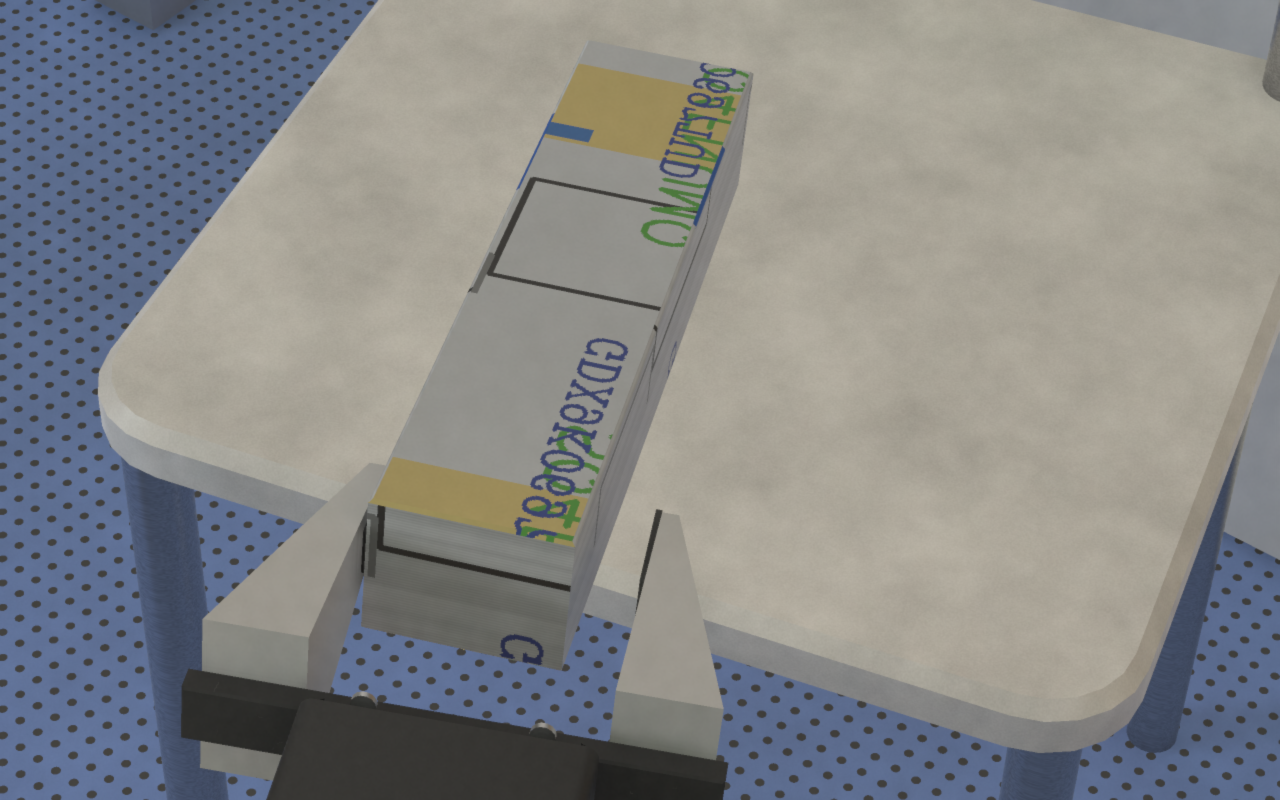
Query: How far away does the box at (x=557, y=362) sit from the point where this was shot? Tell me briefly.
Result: Depth: 66cm.
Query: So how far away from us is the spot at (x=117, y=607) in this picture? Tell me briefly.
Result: The spot at (x=117, y=607) sits about 177cm away.
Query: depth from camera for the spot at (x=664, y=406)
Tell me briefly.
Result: Close to 124cm.
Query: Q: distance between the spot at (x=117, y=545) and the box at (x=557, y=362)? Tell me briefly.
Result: Looks like 119cm.
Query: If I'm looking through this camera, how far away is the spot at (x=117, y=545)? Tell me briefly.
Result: 181cm or so.
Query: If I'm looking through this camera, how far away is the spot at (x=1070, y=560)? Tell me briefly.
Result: Around 119cm.
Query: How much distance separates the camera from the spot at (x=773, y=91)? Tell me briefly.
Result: Roughly 139cm from the viewpoint.
